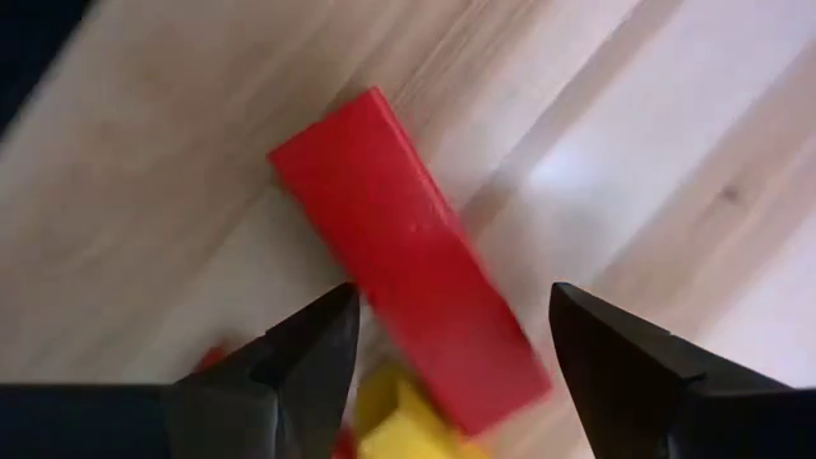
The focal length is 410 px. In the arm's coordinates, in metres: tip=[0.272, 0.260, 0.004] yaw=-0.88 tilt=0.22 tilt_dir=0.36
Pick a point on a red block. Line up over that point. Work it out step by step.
Red block: pixel (406, 333)
Spot straight below the gripper: (453, 301)
Gap right in the image: about -0.013 m
Gap up in the image: about -0.006 m
Image right, in the arm's axes = (cos(yaw), sin(yaw)) = (cos(-0.88), sin(-0.88)) = (0.637, -0.771)
Image up, in the arm's axes = (-sin(yaw), cos(yaw)) = (0.771, 0.637)
Move = gap right * image right + gap up * image up = -0.013 * (0.637, -0.771) + (-0.006) * (0.771, 0.637) = (-0.013, 0.006) m
New position = tip + move = (0.272, 0.260) + (-0.013, 0.006) = (0.259, 0.266) m
Distance to move = sqrt((-0.013)^2 + 0.006^2) = 0.014 m
Lined up to begin with (within 0.02 m)? 0.014 < 0.02, so yes
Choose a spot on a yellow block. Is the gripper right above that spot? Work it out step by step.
Yellow block: pixel (408, 421)
Spot straight below the gripper: (453, 301)
Gap right in the image: about -0.013 m
Gap up in the image: about -0.025 m
Image right, in the arm's axes = (cos(yaw), sin(yaw)) = (cos(-0.88), sin(-0.88)) = (0.637, -0.771)
Image up, in the arm's axes = (-sin(yaw), cos(yaw)) = (0.771, 0.637)
Move = gap right * image right + gap up * image up = -0.013 * (0.637, -0.771) + (-0.025) * (0.771, 0.637) = (-0.028, -0.006) m
New position = tip + move = (0.272, 0.260) + (-0.028, -0.006) = (0.244, 0.254) m
Distance to move = sqrt((-0.028)^2 + (-0.006)^2) = 0.029 m
Lined up (within 0.02 m)? 0.029 >= 0.02, so no
